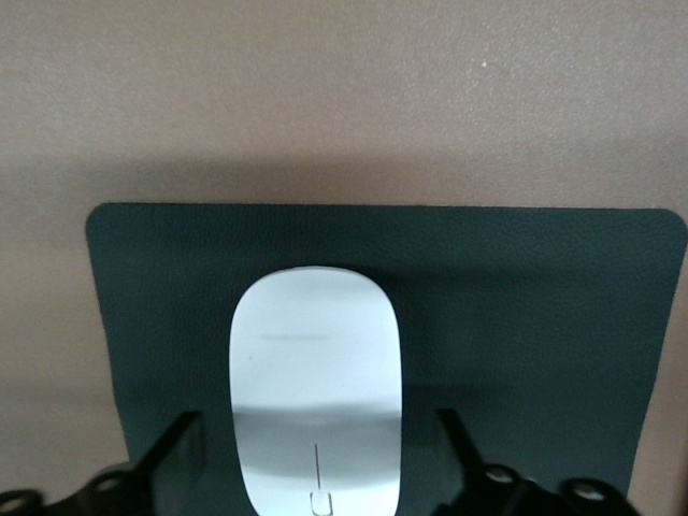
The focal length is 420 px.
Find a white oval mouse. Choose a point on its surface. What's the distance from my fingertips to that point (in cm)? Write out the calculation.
Where the fingertips would meet: at (321, 420), depth ≈ 16.4 cm
White oval mouse: at (318, 387), depth ≈ 14.8 cm
Ahead = object depth - fingertip depth = 14.8 - 16.4 = -1.6 cm
Right of the fingertips ≈ 0.0 cm
Down from the fingertips ≈ -1.8 cm
Straight-line distance = √(ahead² + right² + down²) = √((-1.6)² + 0.0² + (-1.8)²) = 2.4 cm
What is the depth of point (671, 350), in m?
0.148
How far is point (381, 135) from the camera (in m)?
0.131
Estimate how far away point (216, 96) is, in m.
0.130
